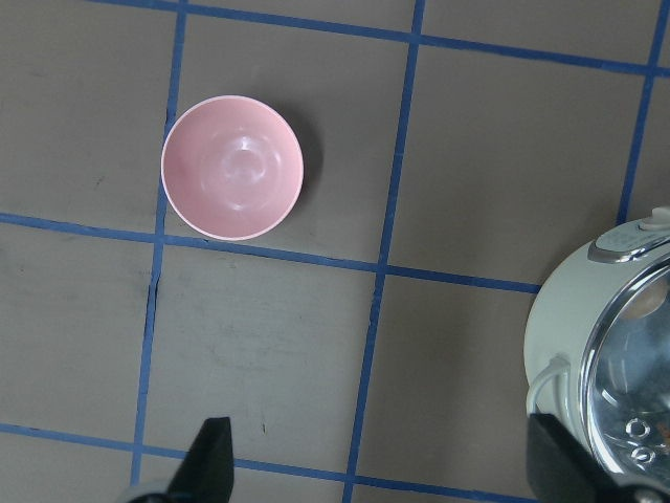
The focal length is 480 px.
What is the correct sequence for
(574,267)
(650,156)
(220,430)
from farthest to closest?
(650,156) → (574,267) → (220,430)

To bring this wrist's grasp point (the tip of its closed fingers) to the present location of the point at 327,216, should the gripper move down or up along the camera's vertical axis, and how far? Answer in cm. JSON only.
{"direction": "up", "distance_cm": 9.5}

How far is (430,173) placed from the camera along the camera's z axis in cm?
50.8

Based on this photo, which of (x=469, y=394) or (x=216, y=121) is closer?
(x=216, y=121)

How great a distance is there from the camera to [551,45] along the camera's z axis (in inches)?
19.40

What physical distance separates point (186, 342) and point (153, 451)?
0.133m

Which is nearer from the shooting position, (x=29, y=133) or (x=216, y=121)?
(x=216, y=121)

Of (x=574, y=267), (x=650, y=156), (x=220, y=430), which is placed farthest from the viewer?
(x=650, y=156)

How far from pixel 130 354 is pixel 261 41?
0.365 m

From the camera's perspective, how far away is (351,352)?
528mm

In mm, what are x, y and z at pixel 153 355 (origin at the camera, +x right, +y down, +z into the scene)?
(-205, 116, 534)

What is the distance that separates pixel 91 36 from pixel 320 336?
397 mm

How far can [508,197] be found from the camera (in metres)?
0.509

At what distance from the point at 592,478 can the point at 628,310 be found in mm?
388

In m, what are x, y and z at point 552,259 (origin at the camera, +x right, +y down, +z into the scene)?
(0.226, 0.009, 0.514)

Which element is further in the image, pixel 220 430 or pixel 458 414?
pixel 458 414

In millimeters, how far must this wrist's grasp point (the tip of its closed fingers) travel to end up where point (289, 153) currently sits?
357

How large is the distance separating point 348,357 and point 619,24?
444mm

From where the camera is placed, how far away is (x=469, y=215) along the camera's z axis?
0.511m

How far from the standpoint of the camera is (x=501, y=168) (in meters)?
0.506

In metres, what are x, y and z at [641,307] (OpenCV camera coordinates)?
(0.274, 0.052, 0.439)

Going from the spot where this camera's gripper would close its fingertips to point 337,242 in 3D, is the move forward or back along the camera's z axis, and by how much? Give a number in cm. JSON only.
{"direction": "forward", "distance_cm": 35.7}

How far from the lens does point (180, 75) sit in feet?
1.652

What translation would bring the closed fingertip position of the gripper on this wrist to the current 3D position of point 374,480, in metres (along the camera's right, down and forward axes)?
(0.027, 0.199, 0.382)

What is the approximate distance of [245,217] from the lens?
1.626ft

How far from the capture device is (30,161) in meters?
0.516

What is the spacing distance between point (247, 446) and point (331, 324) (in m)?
0.169
